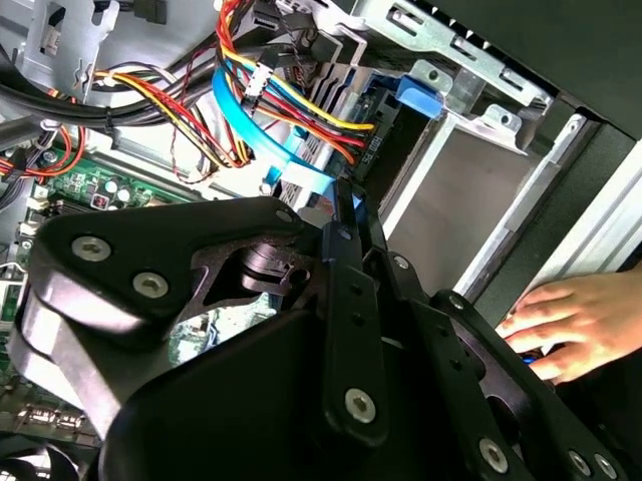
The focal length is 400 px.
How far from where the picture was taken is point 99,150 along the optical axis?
28.1 centimetres

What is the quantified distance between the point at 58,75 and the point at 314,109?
16.2 cm

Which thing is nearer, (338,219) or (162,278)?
(162,278)

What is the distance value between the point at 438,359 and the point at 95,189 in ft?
0.914

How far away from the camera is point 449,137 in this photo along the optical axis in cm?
27.0

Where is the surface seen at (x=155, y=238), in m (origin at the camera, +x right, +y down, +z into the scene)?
(-0.033, 0.000, 0.081)

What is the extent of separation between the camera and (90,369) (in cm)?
6.5

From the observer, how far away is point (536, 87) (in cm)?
14.3

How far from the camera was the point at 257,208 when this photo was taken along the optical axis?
0.360 ft

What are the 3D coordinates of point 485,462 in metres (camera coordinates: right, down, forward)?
(0.027, 0.036, 0.063)

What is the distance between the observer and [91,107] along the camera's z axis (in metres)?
0.223

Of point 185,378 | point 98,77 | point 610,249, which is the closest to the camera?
point 185,378

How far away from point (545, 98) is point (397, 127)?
5.5cm

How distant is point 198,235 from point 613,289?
17.29 inches

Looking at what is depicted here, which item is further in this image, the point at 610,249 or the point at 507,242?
the point at 610,249

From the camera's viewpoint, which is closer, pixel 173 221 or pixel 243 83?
pixel 173 221

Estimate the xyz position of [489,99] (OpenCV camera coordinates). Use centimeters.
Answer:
(6.7, -5.5, 15.6)

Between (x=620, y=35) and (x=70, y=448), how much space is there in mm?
427

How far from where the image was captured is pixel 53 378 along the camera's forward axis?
77 mm

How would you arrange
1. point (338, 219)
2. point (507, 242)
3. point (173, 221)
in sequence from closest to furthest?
point (173, 221) < point (338, 219) < point (507, 242)

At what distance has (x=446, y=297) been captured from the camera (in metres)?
0.122

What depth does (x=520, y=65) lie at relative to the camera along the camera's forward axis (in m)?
0.138

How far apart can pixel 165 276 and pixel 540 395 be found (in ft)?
0.293
